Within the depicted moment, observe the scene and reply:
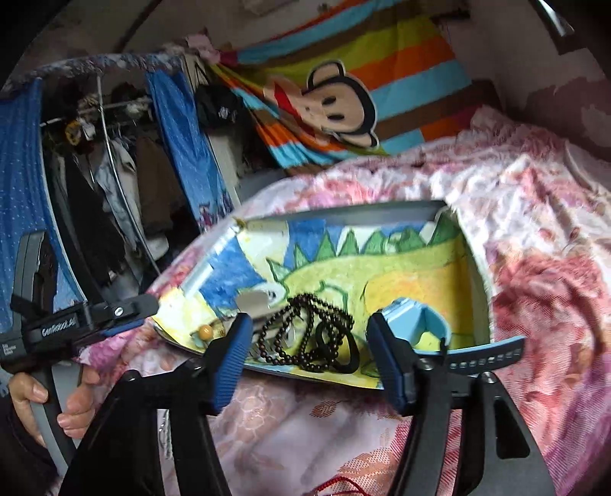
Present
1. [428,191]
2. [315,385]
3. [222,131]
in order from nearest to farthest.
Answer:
[315,385] < [428,191] < [222,131]

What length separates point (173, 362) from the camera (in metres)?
0.223

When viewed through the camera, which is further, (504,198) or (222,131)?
(222,131)

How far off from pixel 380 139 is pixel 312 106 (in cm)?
49.0

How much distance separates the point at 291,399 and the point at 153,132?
1304 millimetres

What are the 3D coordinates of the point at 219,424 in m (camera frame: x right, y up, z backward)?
(-0.073, -0.139, -0.150)

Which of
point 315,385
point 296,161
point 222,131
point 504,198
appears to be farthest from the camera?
point 222,131

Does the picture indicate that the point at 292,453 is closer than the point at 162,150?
Yes

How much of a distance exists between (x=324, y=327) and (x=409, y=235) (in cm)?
16.4

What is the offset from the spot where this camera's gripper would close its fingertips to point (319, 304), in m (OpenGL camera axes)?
(0.011, -0.008, -0.092)

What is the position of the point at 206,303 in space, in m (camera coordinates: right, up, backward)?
(-0.134, -0.061, -0.290)

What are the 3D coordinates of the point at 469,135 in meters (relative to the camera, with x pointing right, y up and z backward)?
(0.905, 0.677, -0.936)

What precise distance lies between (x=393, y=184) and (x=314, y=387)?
648mm

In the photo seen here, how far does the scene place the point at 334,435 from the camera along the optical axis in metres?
0.133

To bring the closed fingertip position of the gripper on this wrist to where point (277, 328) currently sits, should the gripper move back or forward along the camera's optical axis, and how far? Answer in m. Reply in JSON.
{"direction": "forward", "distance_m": 0.064}

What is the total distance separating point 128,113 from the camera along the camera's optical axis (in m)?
0.820

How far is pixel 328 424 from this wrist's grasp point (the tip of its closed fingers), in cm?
8.9

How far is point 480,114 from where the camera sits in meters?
0.879

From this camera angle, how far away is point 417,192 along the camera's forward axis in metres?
0.514

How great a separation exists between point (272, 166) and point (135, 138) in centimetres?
79.3

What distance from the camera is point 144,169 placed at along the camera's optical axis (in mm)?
826

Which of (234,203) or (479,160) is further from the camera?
(234,203)

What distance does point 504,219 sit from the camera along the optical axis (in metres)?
0.273

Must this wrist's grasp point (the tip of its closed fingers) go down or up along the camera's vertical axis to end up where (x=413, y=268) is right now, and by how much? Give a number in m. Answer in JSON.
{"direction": "up", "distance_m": 0.025}

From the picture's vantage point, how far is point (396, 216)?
30.8cm

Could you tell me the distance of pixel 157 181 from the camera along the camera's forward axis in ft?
2.902

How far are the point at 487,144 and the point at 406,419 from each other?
126.9 cm
